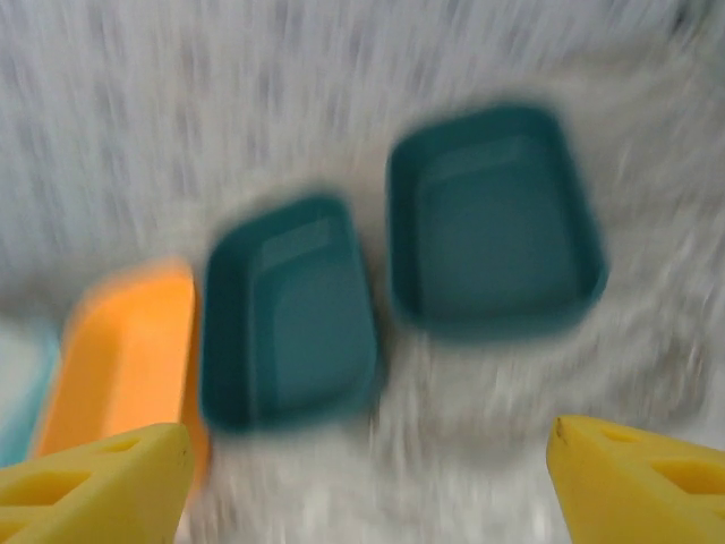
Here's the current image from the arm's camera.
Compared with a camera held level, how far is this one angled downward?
52 deg.
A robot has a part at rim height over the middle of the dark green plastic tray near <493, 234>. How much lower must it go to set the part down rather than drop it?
62 millimetres.
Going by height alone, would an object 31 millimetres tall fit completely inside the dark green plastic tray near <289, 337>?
Yes.
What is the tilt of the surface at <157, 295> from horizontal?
80 deg.
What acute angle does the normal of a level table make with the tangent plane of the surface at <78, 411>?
8 deg.
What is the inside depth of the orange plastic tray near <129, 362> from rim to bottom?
60 millimetres.
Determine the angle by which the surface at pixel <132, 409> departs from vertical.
90 deg.
